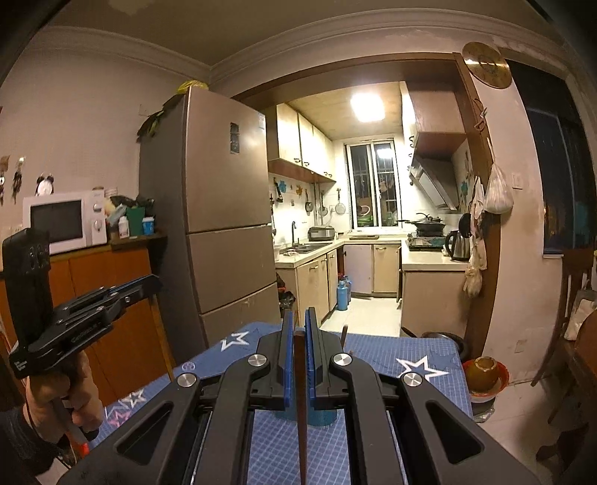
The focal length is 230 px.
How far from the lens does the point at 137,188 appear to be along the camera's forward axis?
113.0cm

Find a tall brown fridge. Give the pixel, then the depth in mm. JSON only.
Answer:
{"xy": [224, 209], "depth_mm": 1009}

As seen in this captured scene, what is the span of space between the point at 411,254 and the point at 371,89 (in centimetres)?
157.1

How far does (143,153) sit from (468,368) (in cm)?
226.8

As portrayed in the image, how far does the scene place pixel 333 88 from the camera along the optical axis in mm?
1313

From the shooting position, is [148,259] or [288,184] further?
[288,184]

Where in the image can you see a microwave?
(60, 220)

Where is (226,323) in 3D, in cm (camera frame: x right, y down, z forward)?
(-33.2, 32.2, 101.1)

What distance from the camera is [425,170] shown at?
1.70 meters

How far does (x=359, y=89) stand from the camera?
1699 millimetres

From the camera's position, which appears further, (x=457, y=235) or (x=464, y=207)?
(x=464, y=207)

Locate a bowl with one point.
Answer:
(483,369)

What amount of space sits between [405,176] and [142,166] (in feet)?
10.45

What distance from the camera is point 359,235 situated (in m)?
3.25

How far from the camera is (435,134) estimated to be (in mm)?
1188

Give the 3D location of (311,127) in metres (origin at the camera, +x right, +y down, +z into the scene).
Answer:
(0.170, -1.535, 2.472)

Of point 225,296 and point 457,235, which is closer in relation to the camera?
point 225,296

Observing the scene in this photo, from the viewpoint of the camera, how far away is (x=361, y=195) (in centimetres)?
335.5

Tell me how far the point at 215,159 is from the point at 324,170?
209.6cm

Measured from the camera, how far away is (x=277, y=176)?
256.1 cm
